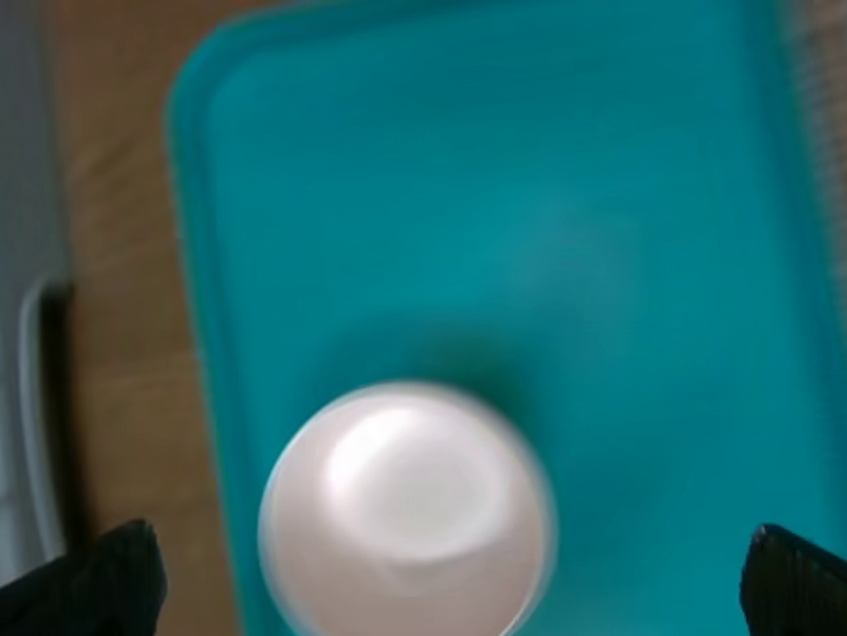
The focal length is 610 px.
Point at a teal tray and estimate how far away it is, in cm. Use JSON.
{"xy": [499, 194], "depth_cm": 29.3}
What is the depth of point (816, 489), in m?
0.274
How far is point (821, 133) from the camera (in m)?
0.276
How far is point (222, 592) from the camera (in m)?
0.307
